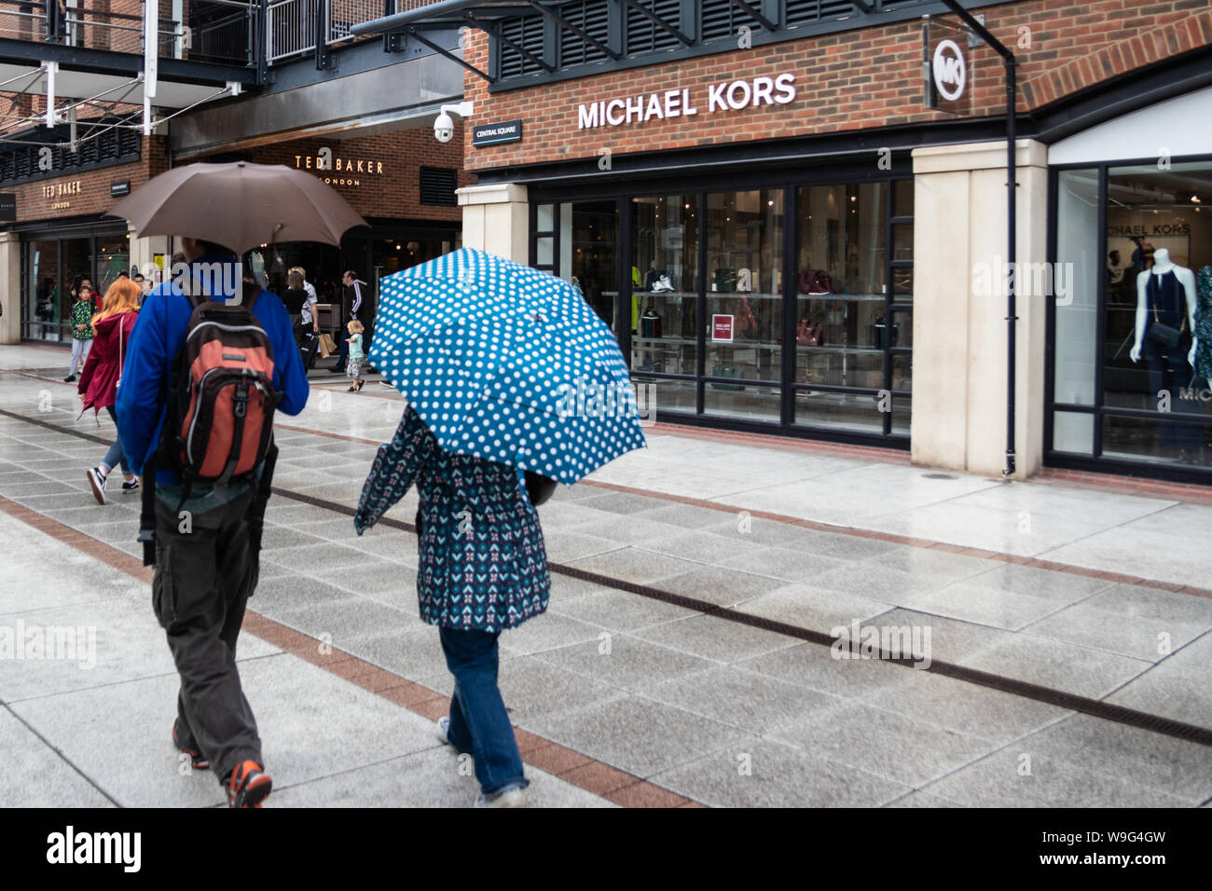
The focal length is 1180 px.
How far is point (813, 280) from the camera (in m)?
12.656
